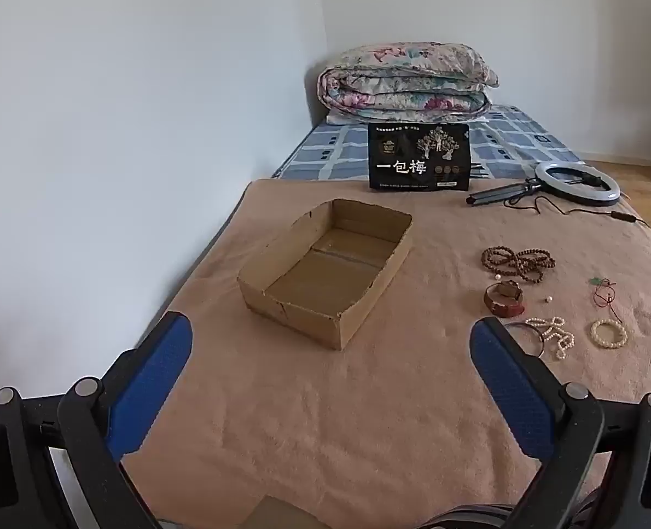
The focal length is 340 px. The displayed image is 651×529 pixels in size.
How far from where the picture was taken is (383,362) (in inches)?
15.57

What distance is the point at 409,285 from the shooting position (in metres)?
0.50

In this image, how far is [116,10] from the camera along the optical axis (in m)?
0.31

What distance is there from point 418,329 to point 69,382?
1.528ft

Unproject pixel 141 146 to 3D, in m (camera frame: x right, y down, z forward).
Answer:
(-0.285, -0.173, 0.440)

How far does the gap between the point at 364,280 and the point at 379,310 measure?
0.06 metres

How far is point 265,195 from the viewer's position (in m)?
0.77

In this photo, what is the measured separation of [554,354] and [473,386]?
12.3 cm

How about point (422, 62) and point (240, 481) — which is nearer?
point (240, 481)

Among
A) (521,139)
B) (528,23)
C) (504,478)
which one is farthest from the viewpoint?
(528,23)

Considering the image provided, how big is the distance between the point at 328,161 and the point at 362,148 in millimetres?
149

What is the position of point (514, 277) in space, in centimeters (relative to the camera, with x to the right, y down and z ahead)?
(29.8, 2.9, 47.5)

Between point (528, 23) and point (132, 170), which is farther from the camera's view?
point (528, 23)

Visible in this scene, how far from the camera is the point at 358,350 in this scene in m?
0.42

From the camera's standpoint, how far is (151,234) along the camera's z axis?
49.0 cm

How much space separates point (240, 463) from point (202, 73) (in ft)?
2.17

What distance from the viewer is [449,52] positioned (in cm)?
105.3

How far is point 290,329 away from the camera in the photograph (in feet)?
1.49

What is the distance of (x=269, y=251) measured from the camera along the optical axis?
1.671 feet

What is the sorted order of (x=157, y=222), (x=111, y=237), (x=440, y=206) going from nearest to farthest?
(x=111, y=237)
(x=157, y=222)
(x=440, y=206)

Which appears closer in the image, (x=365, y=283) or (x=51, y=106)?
(x=51, y=106)

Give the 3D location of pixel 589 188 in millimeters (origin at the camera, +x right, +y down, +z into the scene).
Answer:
(687, -171, 662)

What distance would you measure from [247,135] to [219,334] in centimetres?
53.9
